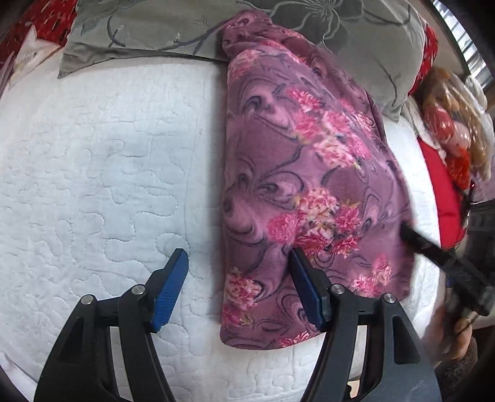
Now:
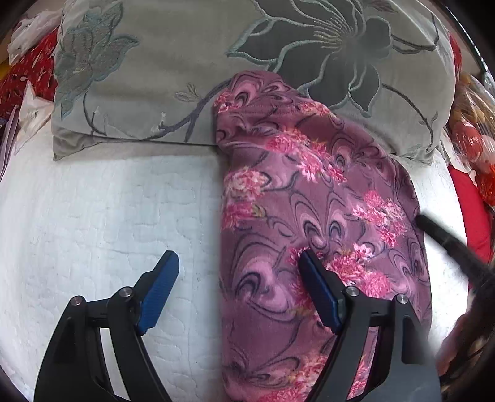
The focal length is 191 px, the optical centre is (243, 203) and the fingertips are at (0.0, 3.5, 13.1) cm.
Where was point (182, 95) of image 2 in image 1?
[197, 23]
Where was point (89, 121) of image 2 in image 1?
[111, 35]
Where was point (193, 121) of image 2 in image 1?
[202, 41]
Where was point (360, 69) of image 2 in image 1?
[334, 26]
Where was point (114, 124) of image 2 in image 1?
[136, 37]
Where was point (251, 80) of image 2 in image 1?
[251, 14]
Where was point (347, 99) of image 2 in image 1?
[321, 44]
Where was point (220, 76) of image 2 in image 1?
[228, 13]
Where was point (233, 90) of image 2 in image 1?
[237, 18]
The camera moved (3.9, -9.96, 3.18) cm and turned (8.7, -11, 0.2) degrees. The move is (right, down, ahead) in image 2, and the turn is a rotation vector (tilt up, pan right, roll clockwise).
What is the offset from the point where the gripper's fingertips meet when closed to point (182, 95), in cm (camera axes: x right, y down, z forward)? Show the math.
Same point in image 1: (197, 23)
Lens distortion: too large to triangulate
Depth: about 17.8 cm
Right of the camera: about -6.6 cm
Down from the camera: about -11.8 cm
Offset = (right, down, depth) - fingertips = (-6.6, -11.8, 17.8) - (0.0, 3.5, 13.1) = (-6.6, -15.3, 4.7) cm
Would closing now pinch that exact spot? no
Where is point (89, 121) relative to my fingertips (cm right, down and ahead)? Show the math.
Same point in image 1: (111, 35)
Lens distortion: too large to triangulate
Depth: about 17.5 cm
Right of the camera: about -20.7 cm
Down from the camera: about -11.0 cm
Offset = (right, down, depth) - fingertips = (-20.7, -11.0, 17.5) - (0.0, 3.5, 13.1) = (-20.7, -14.5, 4.4) cm
Would closing now pinch that exact spot? no
